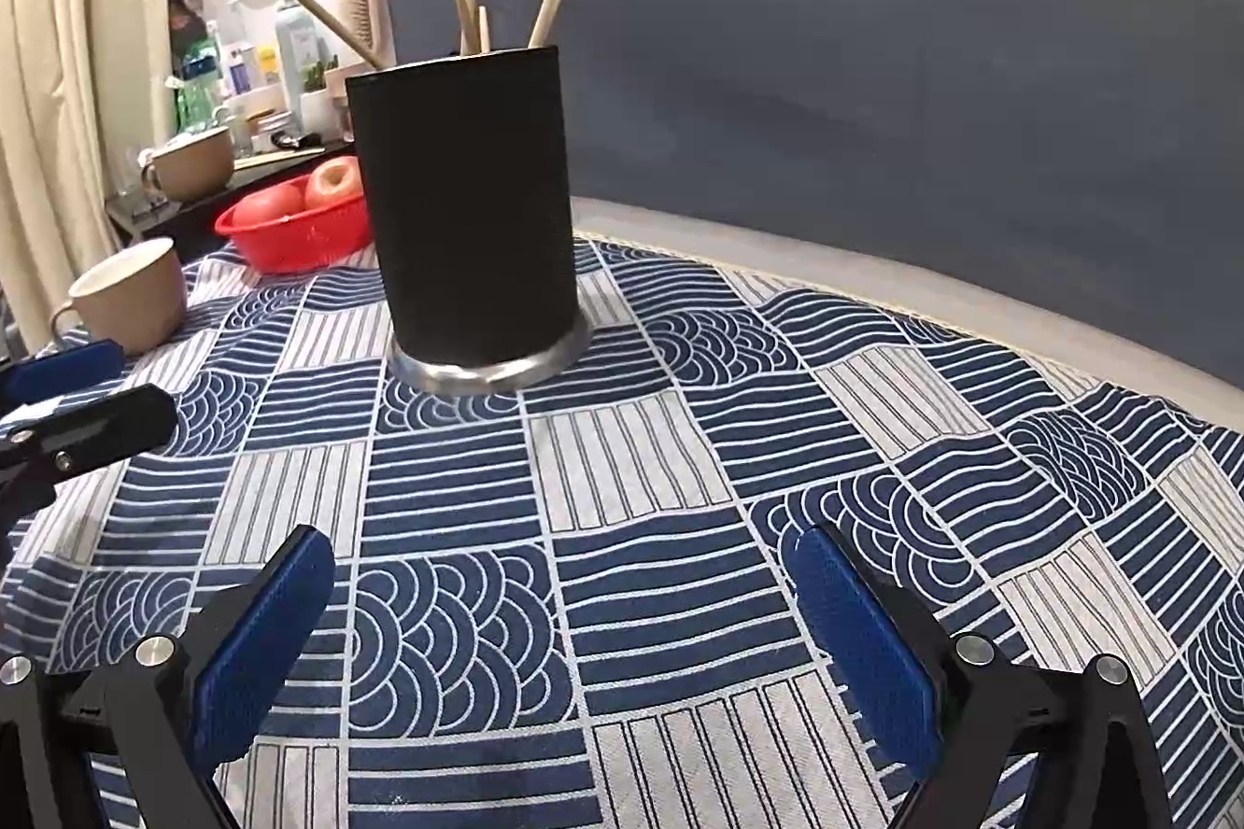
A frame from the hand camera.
Find the distance between the red basket and the camera.
(a) 437 millimeters
(b) 306 millimeters
(c) 215 millimeters
(d) 151 millimeters
a
I'm wondering whether the black cup is less wide than 66 millimeters.
(a) No
(b) Yes
a
Depth to the black cup, please.
(a) 428 millimeters
(b) 70 millimeters
(c) 128 millimeters
(d) 234 millimeters
d
